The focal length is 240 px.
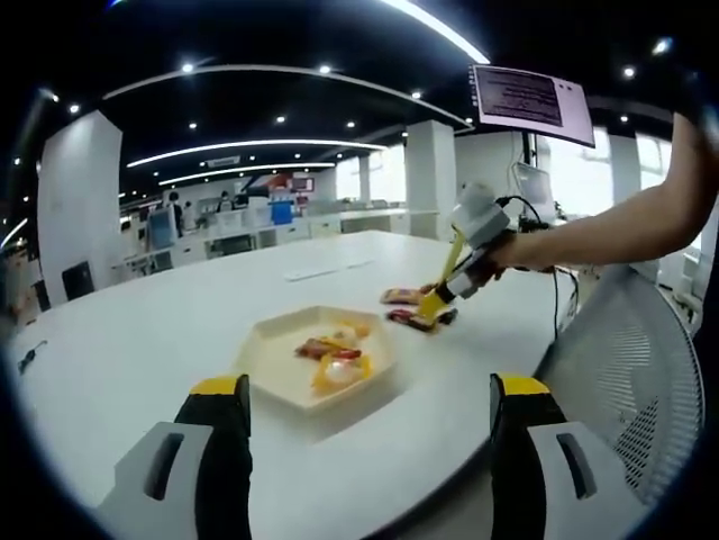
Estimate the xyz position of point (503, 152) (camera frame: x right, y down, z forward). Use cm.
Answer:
(266.5, -239.4, 372.3)

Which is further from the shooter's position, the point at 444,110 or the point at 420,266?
the point at 444,110

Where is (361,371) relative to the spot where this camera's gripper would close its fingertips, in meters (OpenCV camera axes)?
(-0.006, 0.055, 0.117)

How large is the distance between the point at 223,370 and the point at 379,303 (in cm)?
31.4

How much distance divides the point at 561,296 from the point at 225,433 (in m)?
0.636

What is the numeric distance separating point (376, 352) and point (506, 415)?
0.245 m

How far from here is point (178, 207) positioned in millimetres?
3210

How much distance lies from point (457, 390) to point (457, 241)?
0.639 ft

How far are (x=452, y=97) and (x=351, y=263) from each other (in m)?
3.802

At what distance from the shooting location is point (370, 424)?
200 millimetres

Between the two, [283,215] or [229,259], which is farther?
[283,215]

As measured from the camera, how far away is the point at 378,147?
16.009 ft

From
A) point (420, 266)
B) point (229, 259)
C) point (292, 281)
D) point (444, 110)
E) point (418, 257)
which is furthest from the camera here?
point (444, 110)

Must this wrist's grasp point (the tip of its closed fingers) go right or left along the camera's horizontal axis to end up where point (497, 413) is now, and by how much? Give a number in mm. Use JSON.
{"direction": "right", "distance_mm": 55}

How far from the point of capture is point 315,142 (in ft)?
15.088

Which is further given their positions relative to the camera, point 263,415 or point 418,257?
point 418,257

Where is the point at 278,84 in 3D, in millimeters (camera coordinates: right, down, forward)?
(-1255, -2589, 2328)

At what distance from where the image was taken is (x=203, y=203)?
4788mm

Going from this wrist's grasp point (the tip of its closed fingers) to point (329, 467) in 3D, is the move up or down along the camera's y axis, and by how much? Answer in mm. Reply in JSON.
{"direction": "down", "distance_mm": 114}

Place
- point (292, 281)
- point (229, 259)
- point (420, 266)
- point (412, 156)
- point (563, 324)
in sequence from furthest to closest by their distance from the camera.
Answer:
point (412, 156), point (229, 259), point (420, 266), point (292, 281), point (563, 324)

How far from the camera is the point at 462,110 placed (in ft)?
10.960

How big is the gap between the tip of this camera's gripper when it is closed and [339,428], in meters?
0.125

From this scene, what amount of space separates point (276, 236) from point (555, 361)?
2.489 m

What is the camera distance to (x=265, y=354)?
0.977 feet

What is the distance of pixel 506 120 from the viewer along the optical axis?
70.1 centimetres

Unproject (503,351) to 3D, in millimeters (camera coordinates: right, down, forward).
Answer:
(193, 112, 289)

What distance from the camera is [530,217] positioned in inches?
30.55
